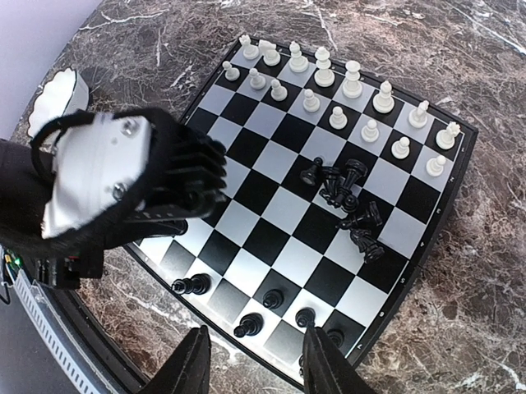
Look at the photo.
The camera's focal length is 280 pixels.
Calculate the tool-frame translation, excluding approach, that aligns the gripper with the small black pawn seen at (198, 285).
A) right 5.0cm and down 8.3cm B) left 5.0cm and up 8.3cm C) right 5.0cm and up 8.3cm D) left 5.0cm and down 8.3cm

D)

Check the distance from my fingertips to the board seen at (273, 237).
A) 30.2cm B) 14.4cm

B)

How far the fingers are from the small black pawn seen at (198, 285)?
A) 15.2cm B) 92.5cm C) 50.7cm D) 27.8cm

A)

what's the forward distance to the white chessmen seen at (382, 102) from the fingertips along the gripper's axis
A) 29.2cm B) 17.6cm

B)

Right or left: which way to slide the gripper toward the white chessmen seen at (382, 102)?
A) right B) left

A)

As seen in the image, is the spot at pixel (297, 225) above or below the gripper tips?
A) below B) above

B)

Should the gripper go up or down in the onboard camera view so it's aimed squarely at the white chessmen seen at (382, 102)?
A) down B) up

B)

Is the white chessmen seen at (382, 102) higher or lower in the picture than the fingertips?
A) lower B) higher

B)

